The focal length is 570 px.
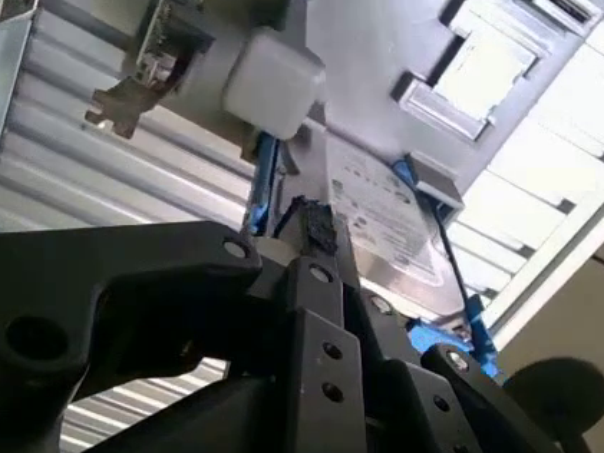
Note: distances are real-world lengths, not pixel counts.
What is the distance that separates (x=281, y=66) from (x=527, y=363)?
1511mm

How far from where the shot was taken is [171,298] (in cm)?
9.5

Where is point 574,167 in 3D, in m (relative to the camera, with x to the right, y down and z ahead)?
(0.172, -0.037, 0.361)

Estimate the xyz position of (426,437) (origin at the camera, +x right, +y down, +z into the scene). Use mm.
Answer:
(18, 31, 81)

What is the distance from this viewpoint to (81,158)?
1.172 ft

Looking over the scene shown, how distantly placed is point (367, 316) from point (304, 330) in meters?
0.031

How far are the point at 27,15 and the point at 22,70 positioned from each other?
0.043m

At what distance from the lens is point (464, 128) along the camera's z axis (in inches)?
13.05

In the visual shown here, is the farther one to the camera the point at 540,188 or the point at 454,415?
the point at 540,188

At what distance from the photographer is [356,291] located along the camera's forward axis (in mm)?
131

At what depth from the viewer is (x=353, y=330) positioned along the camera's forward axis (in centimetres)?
12.0

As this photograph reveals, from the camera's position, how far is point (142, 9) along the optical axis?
31.6cm

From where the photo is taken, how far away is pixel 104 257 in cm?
8.6

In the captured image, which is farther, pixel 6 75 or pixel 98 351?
pixel 6 75

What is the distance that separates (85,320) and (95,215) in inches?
12.74

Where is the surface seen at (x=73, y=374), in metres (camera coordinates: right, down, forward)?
(-0.027, 0.018, 0.066)

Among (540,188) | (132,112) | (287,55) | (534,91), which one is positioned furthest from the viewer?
(540,188)

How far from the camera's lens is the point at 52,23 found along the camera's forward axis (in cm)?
31.9

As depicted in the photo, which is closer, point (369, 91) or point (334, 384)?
point (334, 384)

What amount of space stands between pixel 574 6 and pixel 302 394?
28.0 cm

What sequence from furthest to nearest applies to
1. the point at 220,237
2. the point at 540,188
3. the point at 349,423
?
the point at 540,188, the point at 220,237, the point at 349,423

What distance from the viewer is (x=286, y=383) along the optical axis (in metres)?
0.081

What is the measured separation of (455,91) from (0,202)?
29.4cm
